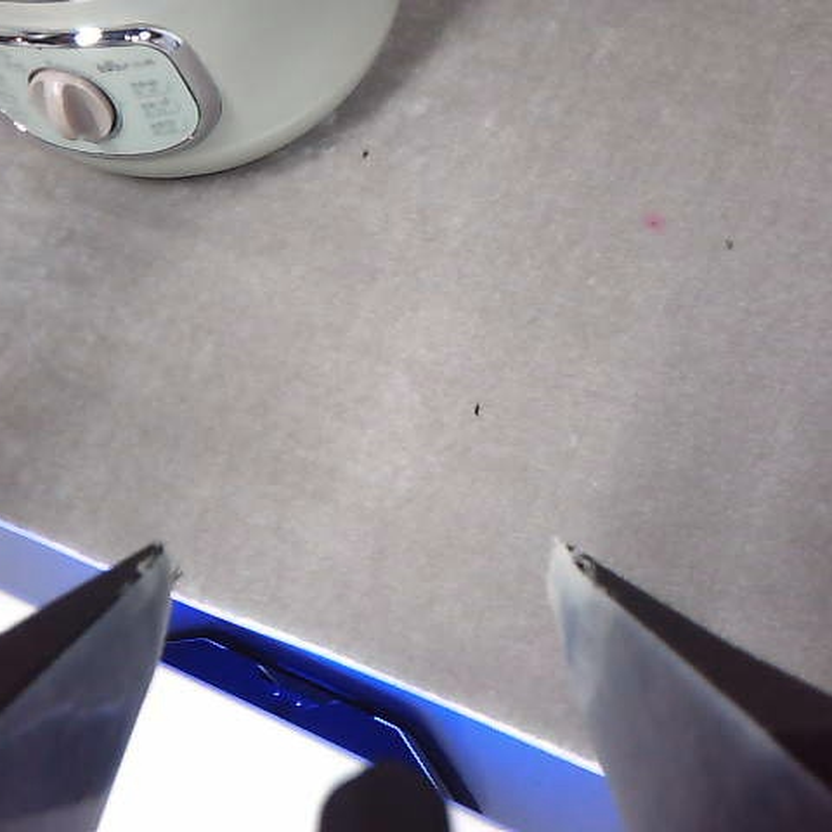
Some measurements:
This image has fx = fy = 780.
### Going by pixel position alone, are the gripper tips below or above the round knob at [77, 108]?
Below.

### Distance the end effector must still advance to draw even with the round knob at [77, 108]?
26.1 cm.

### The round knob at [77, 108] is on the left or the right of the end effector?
Left.

